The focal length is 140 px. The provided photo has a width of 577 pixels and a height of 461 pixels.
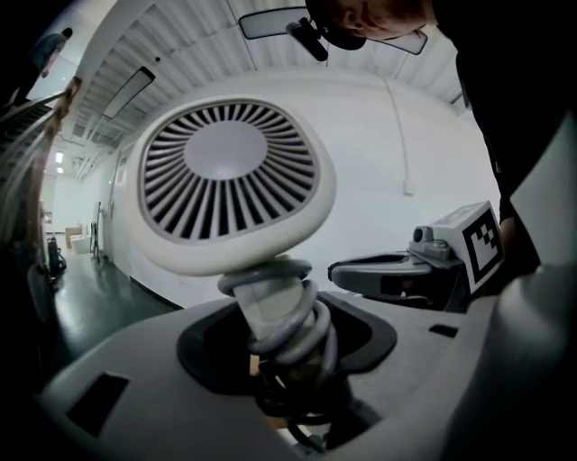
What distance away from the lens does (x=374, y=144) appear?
77.3cm

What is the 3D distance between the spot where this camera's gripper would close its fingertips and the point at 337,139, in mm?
1036

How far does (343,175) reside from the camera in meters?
0.82

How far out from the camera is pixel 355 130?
0.79 metres

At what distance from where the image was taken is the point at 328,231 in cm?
83.9

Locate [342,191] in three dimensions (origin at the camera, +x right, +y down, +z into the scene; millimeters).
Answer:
(346, -237, 824)

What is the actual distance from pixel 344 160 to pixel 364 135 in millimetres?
269

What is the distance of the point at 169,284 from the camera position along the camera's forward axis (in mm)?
1081

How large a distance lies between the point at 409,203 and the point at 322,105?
977 millimetres

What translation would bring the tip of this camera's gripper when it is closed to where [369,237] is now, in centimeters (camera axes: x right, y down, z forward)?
(50.9, 0.6, 68.3)

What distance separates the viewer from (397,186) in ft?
2.50

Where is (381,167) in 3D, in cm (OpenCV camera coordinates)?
(63.6, -41.7, 77.3)

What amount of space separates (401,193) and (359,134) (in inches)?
19.96

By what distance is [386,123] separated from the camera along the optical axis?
743mm

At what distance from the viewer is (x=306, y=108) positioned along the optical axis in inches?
33.43

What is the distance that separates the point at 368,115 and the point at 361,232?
2.949 feet

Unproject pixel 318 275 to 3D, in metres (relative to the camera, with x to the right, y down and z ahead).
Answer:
(0.199, 0.315, 0.849)

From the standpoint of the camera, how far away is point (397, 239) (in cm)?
76.7

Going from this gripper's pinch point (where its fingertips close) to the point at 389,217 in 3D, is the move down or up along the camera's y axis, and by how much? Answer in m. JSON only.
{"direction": "up", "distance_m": 0.124}

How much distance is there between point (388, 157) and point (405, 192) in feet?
0.90

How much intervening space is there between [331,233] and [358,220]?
196mm
